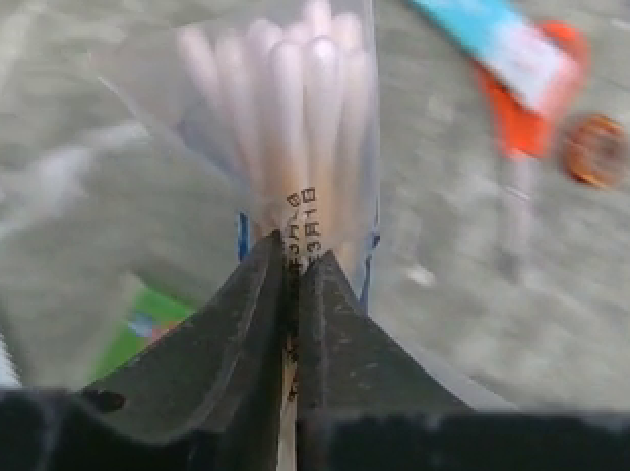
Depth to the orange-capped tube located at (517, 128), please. Approximately 270 mm.
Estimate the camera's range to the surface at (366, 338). Approximately 97 mm.
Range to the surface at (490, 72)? Approximately 261 mm.
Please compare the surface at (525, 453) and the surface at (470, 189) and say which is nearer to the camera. The surface at (525, 453).
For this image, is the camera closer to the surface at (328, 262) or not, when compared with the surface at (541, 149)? Yes.
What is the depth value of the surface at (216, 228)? Approximately 237 mm.
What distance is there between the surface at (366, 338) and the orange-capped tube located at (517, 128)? Approximately 191 mm.
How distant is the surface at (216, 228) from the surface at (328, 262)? Approximately 114 mm.
